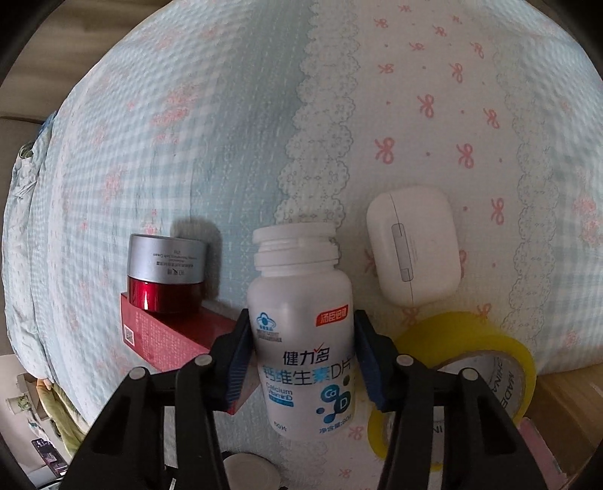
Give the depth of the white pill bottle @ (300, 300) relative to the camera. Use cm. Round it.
8
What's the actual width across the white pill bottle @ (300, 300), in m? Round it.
0.04
